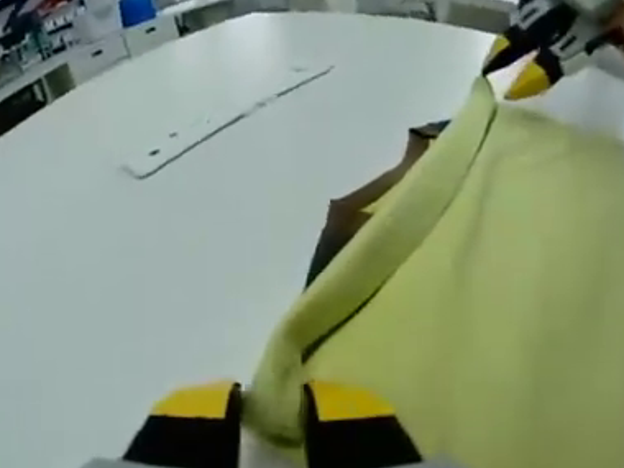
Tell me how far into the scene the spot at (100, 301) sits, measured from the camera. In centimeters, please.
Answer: 18.5
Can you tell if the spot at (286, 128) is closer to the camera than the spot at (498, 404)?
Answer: No.
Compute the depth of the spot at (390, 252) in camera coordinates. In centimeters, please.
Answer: 17.7
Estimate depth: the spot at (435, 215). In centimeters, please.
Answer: 20.2
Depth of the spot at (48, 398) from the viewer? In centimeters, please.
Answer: 13.6
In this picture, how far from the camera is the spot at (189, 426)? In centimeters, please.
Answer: 7.9
